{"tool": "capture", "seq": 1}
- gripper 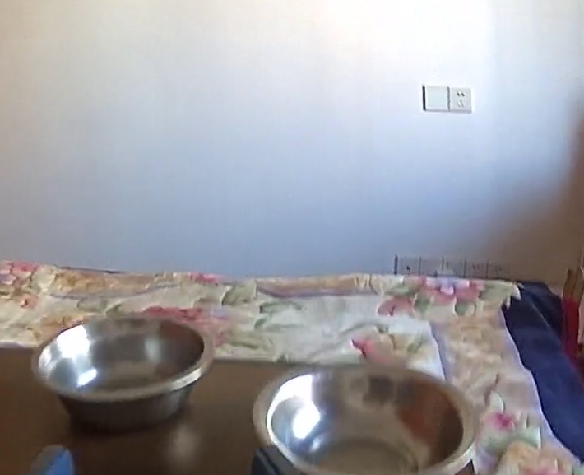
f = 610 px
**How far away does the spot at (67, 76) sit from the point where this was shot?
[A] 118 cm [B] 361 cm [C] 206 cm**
[C]

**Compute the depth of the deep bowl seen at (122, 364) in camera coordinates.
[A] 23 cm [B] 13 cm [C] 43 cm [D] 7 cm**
[C]

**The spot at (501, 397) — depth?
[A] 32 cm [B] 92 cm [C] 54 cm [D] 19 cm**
[B]

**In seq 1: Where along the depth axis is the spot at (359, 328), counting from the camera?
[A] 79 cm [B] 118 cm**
[B]

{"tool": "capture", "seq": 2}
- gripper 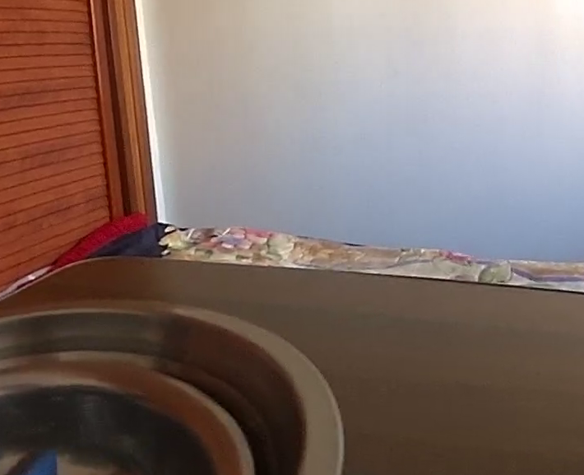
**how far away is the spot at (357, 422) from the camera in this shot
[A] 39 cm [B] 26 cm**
[B]

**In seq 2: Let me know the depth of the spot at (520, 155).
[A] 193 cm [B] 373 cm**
[A]

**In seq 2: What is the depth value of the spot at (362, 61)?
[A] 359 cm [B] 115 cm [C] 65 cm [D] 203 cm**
[D]

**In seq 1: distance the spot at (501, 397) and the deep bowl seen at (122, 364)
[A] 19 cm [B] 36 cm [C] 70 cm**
[C]

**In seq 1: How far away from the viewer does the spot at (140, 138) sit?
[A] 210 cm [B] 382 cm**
[A]

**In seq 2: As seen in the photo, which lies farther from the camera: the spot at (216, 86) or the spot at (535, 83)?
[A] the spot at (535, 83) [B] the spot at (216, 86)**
[B]

